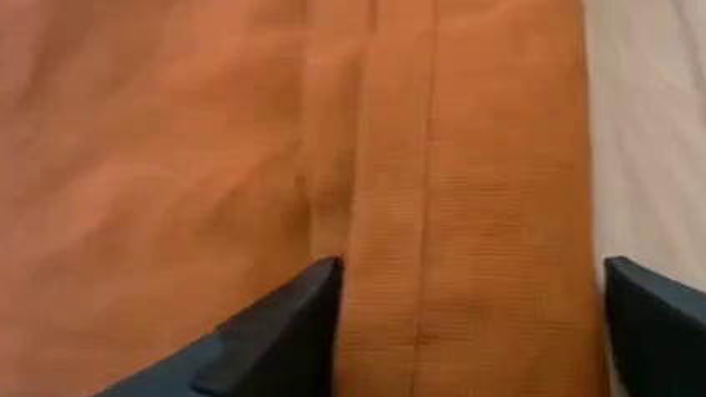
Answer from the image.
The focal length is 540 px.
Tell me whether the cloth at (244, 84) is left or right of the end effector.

Left

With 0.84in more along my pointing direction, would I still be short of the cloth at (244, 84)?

Yep

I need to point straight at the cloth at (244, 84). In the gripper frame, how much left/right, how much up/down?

Left 2.2in / up 1.4in

